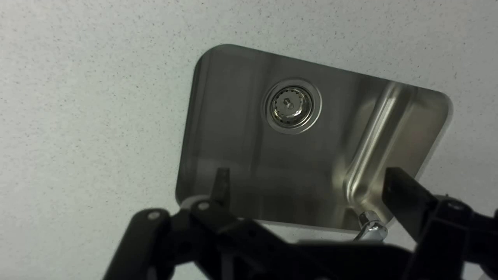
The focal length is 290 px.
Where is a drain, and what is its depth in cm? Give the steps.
Pixel: (293, 100)
Edge pixels: (263, 106), (321, 106)
Span in the image = 321 - 263 = 58 px
Real span ~ 11.4 cm
Depth = focal length * real span / span in the image = 290 * 11.4 / 58 = 57.0 cm
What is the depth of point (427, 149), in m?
0.46
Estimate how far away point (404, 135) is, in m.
0.52
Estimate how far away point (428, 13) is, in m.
0.35
